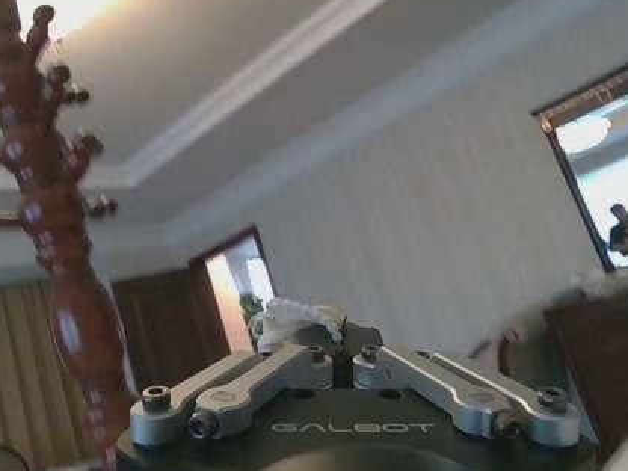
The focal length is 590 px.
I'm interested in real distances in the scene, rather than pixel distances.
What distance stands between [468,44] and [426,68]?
0.299m

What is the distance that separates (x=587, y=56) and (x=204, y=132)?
221.6 cm

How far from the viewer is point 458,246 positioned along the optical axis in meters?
3.701

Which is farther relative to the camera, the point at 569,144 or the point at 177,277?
the point at 177,277

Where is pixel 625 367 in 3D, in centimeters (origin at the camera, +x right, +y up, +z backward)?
(140.2, -59.3, -270.4)

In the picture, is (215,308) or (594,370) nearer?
(594,370)

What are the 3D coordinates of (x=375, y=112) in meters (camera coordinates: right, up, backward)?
(0.414, 0.839, -3.987)

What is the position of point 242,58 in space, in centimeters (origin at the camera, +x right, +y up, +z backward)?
(-38.7, 96.0, -314.0)

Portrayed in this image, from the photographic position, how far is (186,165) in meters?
4.061

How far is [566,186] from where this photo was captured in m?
3.257

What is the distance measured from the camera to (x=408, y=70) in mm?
3690

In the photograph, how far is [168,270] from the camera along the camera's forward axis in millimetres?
5133

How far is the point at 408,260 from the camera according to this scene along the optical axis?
3.938m

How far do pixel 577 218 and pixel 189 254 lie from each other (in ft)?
10.893

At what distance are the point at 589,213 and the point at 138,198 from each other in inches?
120.40

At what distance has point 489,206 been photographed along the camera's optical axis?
355.1 centimetres

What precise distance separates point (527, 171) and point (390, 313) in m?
1.319

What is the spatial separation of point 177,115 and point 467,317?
7.143 feet

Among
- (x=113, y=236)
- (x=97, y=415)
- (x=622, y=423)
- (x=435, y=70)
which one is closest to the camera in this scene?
(x=97, y=415)

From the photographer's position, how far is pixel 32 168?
30.25 inches

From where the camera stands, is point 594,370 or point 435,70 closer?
point 594,370

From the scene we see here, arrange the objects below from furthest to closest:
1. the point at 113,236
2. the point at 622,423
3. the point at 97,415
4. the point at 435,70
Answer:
the point at 113,236 → the point at 435,70 → the point at 622,423 → the point at 97,415

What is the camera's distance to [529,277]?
3441 millimetres
